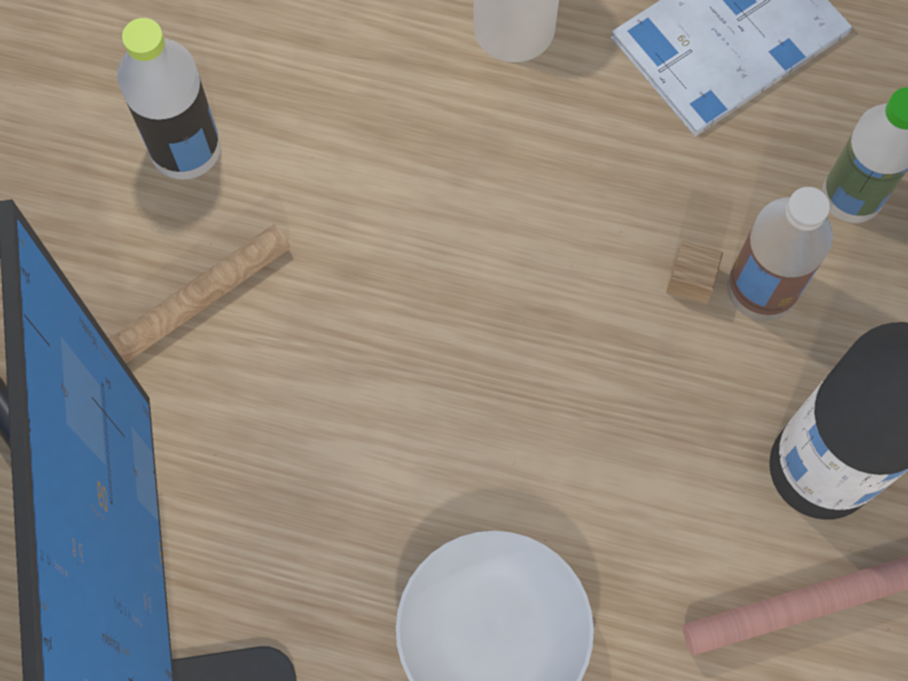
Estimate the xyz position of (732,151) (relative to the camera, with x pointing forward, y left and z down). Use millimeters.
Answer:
(1280, -247, -167)

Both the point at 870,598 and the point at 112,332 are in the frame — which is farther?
the point at 112,332

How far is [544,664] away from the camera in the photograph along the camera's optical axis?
3.705 feet

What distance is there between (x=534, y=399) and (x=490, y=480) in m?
0.078

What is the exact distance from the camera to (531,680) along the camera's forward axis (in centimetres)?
112.5

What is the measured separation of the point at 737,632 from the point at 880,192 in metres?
0.382

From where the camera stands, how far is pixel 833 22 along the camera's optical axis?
1309mm

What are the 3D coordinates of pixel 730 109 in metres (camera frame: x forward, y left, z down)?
(1.282, -0.245, -0.205)

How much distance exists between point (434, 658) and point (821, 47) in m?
0.642

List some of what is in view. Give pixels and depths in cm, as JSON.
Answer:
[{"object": "bowl", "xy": [494, 614], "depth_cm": 114.4}, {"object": "bottle", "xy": [780, 254], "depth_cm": 111.0}]

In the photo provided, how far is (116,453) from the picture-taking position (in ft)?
3.126

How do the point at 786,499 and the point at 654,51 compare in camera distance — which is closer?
the point at 786,499

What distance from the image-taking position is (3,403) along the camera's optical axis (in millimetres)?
1177

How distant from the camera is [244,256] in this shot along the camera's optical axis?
1.219m

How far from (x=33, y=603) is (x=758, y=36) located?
2.853 feet

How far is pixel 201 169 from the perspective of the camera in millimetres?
1264

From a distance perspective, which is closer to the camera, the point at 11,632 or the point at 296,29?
the point at 11,632

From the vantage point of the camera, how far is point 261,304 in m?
1.232
